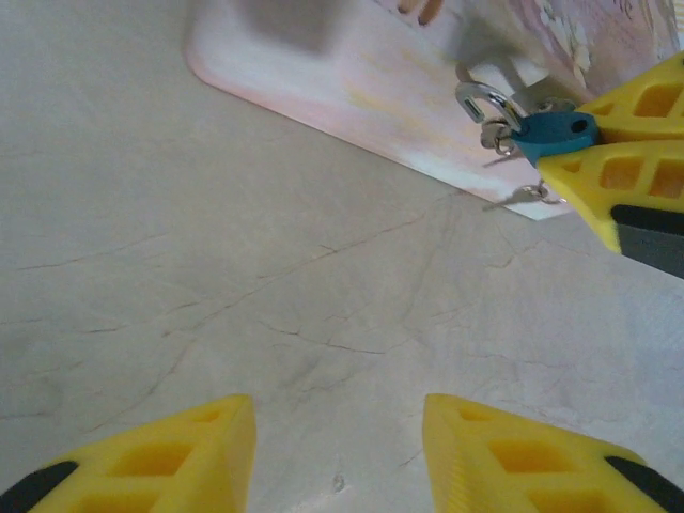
### distance from camera to the pink book @ <353, 86>?
15.4 cm.

### Looking at this photo, what's the depth of point <419, 390>?
19.6 cm.

### If I'm looking through this camera, how far away is point <79, 230>?
13.0 cm.

### what is the distance from camera to point <425, 227> minus the distance to point <115, 300>
8.5 cm.

### Distance between point <245, 92> and the pink book @ <353, 86> please
4.4 cm.

### What's the distance to point <453, 351> from the camera position?
21.3 cm.

### Give me the range from the camera to point <216, 66>.
15.3 cm.

### How far from the camera would you say point <245, 92> is?
16.5 cm.

